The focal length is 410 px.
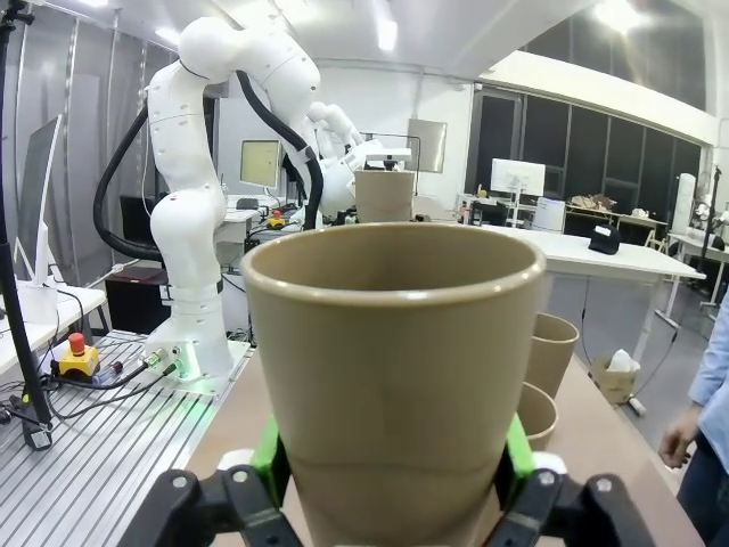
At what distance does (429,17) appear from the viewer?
331.7cm

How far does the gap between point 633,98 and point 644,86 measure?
1.035ft

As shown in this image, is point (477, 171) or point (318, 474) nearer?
point (318, 474)

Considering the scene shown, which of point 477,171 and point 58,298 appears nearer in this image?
point 58,298

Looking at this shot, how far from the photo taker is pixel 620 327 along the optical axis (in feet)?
10.911

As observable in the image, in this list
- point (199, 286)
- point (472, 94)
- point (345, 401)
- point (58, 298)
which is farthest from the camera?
point (472, 94)

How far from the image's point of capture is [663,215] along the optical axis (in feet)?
19.383

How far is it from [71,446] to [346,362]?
0.756m

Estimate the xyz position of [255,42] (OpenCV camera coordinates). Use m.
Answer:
(-0.196, -0.446, 0.618)

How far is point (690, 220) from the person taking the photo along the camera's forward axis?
5.125 meters

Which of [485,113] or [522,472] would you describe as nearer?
[522,472]

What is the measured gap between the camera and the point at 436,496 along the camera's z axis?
0.294ft

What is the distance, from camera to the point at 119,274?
2261mm

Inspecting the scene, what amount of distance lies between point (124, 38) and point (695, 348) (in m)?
6.768

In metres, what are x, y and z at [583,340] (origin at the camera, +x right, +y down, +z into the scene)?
(1.853, 0.424, 3.055)

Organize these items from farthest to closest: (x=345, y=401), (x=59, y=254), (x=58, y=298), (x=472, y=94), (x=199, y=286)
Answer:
(x=472, y=94) → (x=59, y=254) → (x=58, y=298) → (x=199, y=286) → (x=345, y=401)

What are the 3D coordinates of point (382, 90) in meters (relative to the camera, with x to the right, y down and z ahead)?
(0.259, -2.865, 5.339)

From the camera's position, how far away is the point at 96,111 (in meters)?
3.190

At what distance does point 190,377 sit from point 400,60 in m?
5.422

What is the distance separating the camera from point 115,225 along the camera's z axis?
3991 millimetres

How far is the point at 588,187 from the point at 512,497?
7.183m

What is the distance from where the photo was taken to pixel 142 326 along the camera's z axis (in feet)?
7.084

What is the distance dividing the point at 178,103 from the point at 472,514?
75.7 centimetres
